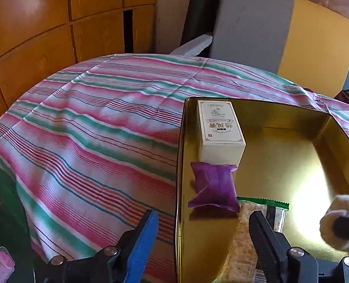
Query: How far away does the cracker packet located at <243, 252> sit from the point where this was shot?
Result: 138 mm
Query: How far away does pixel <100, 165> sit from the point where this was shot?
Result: 262 mm
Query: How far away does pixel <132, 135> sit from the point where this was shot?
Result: 304 mm
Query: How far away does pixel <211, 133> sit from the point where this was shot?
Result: 227 mm
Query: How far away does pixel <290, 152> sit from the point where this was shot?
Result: 269 mm
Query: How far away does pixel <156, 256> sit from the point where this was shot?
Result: 168 mm
